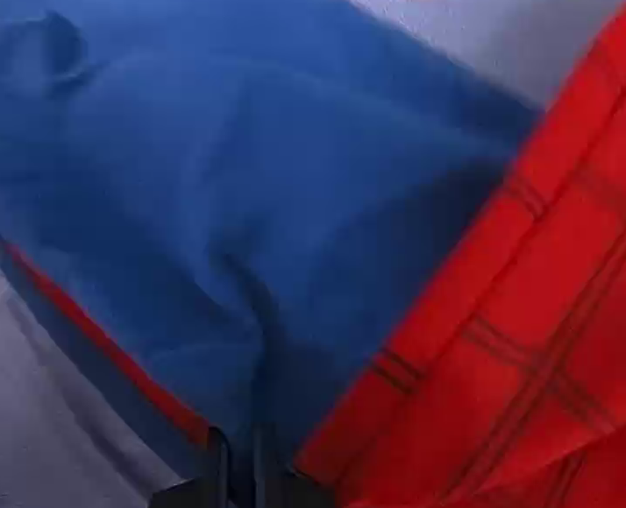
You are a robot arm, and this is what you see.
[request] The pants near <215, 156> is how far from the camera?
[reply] ~176 mm.
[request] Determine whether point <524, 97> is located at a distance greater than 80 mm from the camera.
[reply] Yep.
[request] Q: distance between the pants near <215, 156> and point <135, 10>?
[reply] ~100 mm.
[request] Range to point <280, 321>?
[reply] ~155 mm.
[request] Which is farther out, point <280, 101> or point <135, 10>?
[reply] Point <135, 10>.
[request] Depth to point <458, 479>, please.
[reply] ~119 mm.
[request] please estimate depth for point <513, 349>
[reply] ~124 mm.
